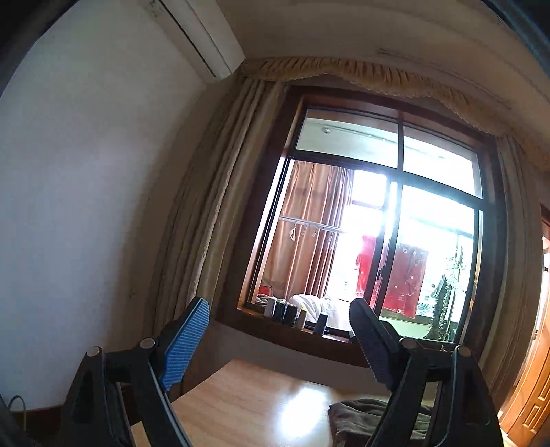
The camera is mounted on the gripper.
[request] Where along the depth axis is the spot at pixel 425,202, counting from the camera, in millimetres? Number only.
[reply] 1085
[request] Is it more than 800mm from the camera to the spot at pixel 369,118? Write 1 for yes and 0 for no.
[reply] 1
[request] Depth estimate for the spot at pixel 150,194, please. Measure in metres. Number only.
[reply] 0.952
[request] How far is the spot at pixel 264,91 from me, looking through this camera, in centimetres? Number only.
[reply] 123.7
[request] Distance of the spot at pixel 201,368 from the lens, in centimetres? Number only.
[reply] 104.4
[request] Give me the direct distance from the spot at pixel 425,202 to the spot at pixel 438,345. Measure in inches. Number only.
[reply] 34.4
